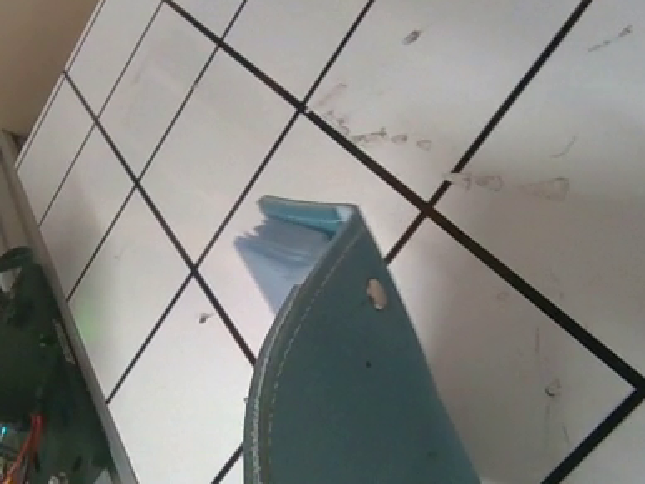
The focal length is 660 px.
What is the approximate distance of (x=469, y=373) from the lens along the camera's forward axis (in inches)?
8.83

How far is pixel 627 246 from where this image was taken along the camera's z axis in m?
0.20

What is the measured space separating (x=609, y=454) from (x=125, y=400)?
0.25 m

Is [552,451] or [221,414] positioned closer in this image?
[552,451]

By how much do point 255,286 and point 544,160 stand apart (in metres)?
0.14

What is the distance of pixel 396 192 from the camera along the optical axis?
0.27m

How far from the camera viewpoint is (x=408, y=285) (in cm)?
25.2

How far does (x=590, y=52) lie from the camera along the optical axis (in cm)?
23.4

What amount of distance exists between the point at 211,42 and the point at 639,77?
255 millimetres

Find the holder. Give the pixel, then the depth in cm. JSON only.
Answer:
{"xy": [346, 393], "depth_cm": 11.7}

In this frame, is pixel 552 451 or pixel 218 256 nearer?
pixel 552 451

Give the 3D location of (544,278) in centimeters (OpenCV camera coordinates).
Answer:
(7.0, 1.2, 21.9)

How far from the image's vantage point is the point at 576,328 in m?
0.21

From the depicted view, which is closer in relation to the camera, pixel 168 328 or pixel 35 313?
pixel 168 328

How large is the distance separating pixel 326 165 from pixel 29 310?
0.27 m

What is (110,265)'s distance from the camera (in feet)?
1.34

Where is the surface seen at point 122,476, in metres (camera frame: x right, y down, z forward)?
(-0.108, 0.126, 0.335)

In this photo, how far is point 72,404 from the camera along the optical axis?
1.218 ft
